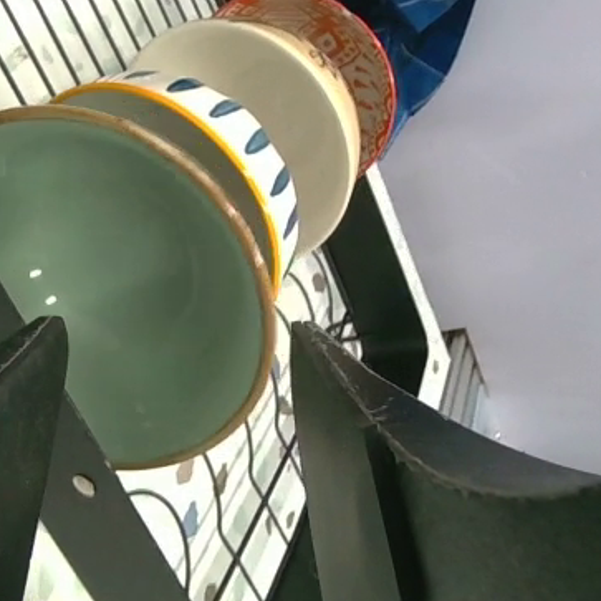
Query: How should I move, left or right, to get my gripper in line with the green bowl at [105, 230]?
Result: For alignment with the green bowl at [105, 230], the direction of travel is left.
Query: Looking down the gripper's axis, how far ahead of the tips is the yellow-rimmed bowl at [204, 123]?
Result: Moving straight along its axis, the tool tip reaches the level of the yellow-rimmed bowl at [204, 123] after 7.9 centimetres.
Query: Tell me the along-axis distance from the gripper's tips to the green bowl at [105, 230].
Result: The green bowl at [105, 230] lies ahead of the gripper tips, along the gripper axis, by 4.5 centimetres.
